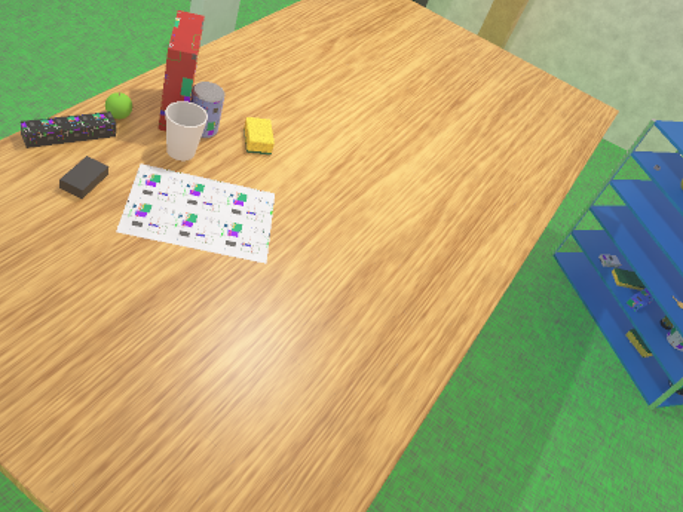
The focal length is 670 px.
Find out if the can at <210, 104> is farther than 0.64 metres from the camera
Yes
The box at <181, 61> — depth in metres? Use a full sentence.
The depth at the box at <181, 61> is 1.37 metres.
Which of the two, the spot at pixel <199, 71> or the spot at pixel <118, 115>, is further from the camera? Use a full sentence.
Between the spot at pixel <199, 71> and the spot at pixel <118, 115>, the more distant from the lens is the spot at pixel <199, 71>.
